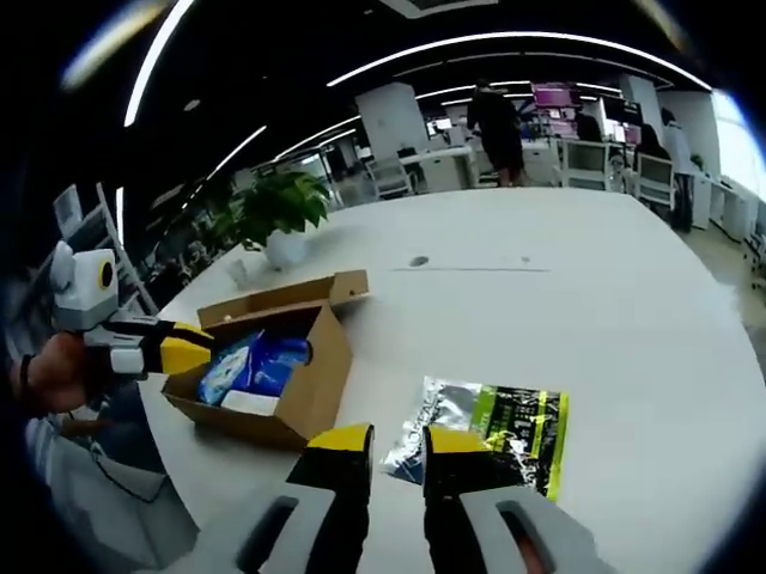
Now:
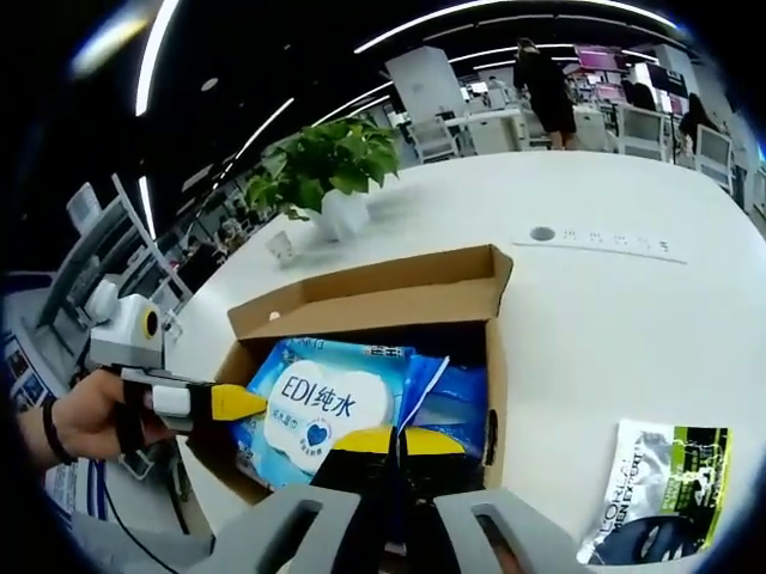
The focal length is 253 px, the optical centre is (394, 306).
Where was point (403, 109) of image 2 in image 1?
[367, 143]
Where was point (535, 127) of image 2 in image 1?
[485, 164]
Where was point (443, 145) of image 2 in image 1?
[397, 182]
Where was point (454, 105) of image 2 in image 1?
[415, 142]
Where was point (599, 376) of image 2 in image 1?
[421, 351]
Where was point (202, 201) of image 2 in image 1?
[170, 220]
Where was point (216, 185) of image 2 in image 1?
[185, 205]
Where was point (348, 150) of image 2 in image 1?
[289, 198]
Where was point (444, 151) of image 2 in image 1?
[399, 187]
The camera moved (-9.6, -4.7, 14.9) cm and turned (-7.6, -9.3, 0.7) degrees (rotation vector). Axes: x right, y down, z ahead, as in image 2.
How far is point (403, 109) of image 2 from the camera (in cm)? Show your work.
In image 1: (367, 143)
Lens distortion: too large to triangulate
Estimated depth ≈ 428.1 cm
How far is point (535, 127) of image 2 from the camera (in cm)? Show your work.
In image 1: (485, 164)
Lens distortion: too large to triangulate
Estimated depth ≈ 191.3 cm
